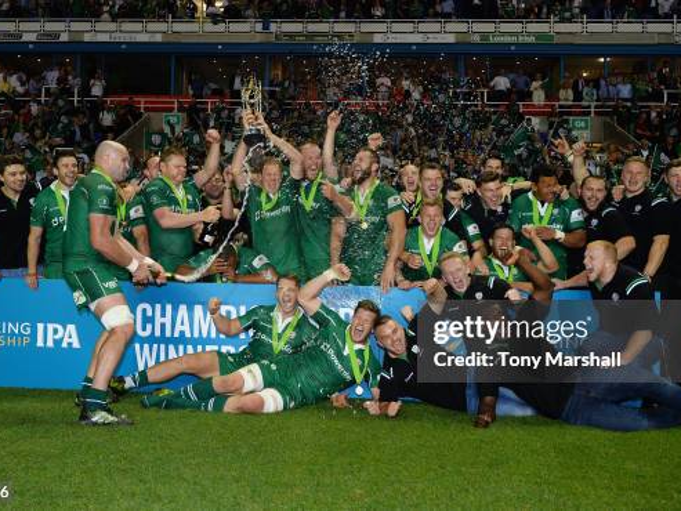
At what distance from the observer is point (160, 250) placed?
8.34m

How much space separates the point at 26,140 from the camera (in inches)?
938

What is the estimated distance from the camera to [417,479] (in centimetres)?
517

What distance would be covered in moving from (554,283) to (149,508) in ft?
14.1

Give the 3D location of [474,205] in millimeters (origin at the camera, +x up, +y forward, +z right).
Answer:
(480, 8413, 1276)

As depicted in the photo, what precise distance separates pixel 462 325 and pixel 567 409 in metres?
1.03

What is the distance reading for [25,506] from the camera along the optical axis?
14.9ft

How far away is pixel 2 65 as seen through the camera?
115 feet

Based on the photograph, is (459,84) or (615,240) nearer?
(615,240)

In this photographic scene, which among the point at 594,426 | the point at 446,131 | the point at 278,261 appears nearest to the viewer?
the point at 594,426

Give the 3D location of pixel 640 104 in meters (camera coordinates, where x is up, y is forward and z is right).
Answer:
(4.47, 26.10, 8.86)

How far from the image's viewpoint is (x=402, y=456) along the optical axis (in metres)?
5.73

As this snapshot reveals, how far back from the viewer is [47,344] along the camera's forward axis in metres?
8.10

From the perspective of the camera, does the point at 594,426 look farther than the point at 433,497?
Yes

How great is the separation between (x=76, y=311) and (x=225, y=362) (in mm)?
1512

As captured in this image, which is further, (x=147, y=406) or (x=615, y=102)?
(x=615, y=102)

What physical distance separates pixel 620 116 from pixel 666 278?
1900 centimetres

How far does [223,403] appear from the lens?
279 inches

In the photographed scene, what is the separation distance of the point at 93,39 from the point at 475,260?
25.8m

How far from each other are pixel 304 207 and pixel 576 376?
119 inches

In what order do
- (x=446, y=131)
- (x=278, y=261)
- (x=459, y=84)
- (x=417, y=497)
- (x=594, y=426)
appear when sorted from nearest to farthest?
(x=417, y=497) < (x=594, y=426) < (x=278, y=261) < (x=446, y=131) < (x=459, y=84)

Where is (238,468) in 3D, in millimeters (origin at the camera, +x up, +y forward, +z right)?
(-1290, 5340, -618)

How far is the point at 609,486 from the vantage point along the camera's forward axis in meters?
5.06
